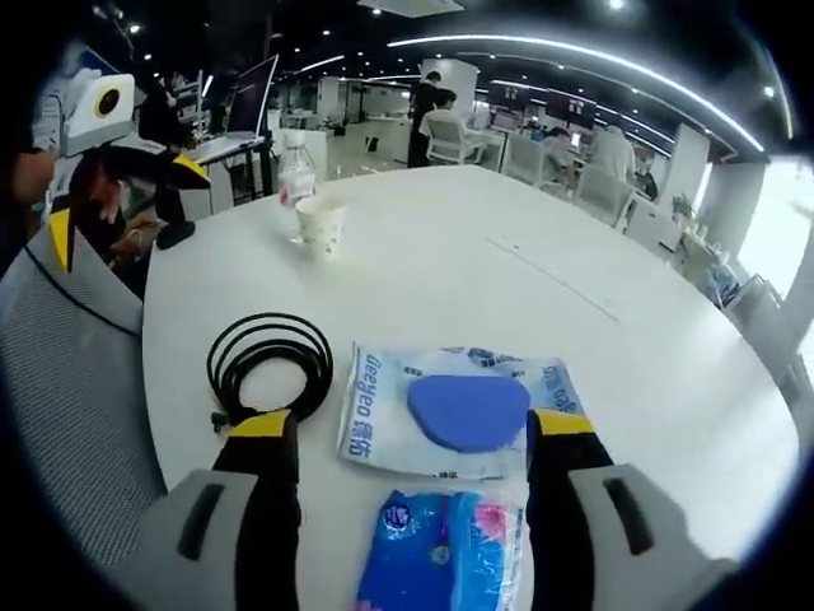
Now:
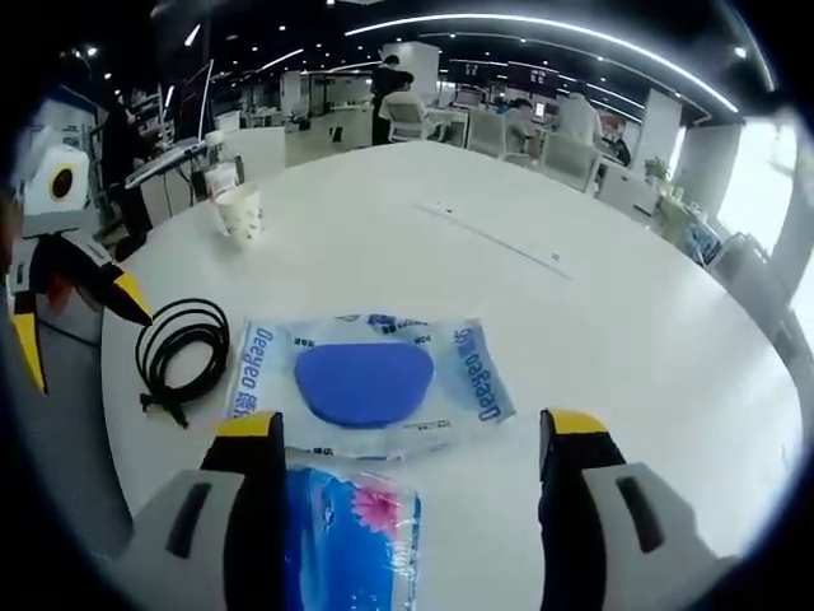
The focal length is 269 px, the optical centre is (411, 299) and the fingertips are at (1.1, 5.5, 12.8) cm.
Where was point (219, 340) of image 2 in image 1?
[312, 361]
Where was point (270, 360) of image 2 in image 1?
[383, 389]
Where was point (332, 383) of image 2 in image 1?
[445, 412]
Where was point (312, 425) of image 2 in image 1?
[432, 452]
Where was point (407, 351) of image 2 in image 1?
[506, 384]
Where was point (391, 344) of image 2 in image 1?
[491, 377]
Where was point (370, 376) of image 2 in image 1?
[481, 406]
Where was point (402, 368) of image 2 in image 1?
[503, 399]
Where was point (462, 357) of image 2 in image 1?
[550, 390]
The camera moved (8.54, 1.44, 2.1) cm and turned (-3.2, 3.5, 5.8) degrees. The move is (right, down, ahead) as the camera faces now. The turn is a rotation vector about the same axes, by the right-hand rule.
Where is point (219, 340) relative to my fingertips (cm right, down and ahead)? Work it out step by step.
Match in image 1: (312, 361)
Lens distortion: too large to triangulate
Depth ≈ 20.9 cm
Right of the camera ≈ -18.5 cm
Down from the camera ≈ 3.9 cm
Offset = (right, down, depth) - fingertips = (-18.5, 3.9, 20.9) - (1.1, 5.5, 12.8) = (-19.6, -1.6, 8.1) cm
Would the fingertips close on that exact spot? no
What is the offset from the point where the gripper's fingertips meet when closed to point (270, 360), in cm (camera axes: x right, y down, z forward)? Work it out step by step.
Match in image 1: (383, 389)
Lens distortion: too large to triangulate
Depth ≈ 19.4 cm
Right of the camera ≈ -11.5 cm
Down from the camera ≈ 5.0 cm
Offset = (right, down, depth) - fingertips = (-11.5, 5.0, 19.4) - (1.1, 5.5, 12.8) = (-12.6, -0.5, 6.6) cm
Would the fingertips close on that exact spot? no
